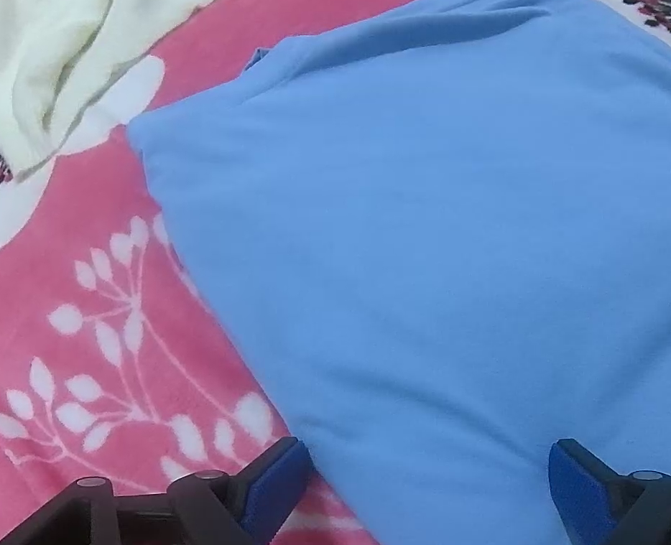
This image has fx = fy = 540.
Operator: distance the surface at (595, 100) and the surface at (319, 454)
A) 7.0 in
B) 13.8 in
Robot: A)
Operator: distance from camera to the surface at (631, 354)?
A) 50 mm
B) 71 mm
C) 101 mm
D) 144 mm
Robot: D)
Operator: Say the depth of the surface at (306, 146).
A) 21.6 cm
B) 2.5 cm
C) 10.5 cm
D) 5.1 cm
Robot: A)
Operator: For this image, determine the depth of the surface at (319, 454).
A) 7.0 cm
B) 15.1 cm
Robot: B)
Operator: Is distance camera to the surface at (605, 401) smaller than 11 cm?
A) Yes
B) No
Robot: B)
